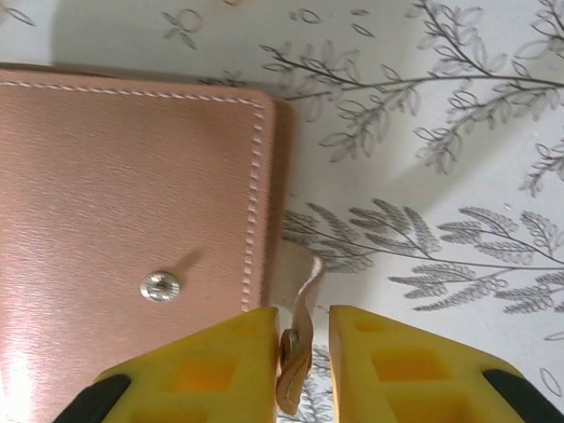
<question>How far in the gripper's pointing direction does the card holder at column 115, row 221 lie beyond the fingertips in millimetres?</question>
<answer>17 mm</answer>
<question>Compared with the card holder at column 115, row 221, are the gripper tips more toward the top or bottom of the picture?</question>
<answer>Bottom</answer>
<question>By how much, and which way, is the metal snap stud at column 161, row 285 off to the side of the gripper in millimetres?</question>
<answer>Left 36 mm</answer>
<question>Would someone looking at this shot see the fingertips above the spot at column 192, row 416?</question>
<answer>Yes</answer>
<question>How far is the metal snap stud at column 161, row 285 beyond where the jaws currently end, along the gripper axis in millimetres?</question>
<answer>15 mm</answer>
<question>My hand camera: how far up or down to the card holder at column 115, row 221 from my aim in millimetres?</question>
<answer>Up 17 mm</answer>
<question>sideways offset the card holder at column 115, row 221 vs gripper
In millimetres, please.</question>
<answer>Left 45 mm</answer>
